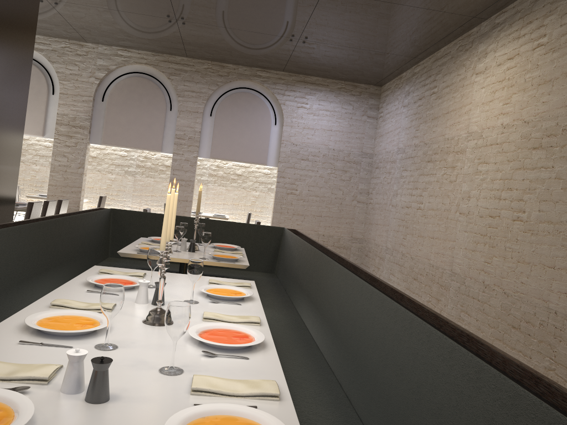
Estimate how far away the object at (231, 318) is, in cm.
239.0
